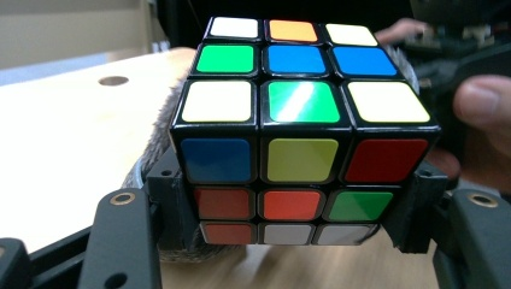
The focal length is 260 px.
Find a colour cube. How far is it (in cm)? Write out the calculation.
Position in the image: (305, 129)
Endpoints: (170, 130), (439, 133)
Span in pixels = √((439 - 170)² + (133 - 130)²) = 269 px
Real span ≈ 6.6 cm
Distance from the camera = focal length · real span / span in pixels = 260 · 6.6 / 269 = 6.4 cm
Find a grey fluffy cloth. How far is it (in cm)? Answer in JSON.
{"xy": [206, 251], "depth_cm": 15.7}
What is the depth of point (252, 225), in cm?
9.4
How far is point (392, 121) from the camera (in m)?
0.065
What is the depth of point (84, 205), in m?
0.226
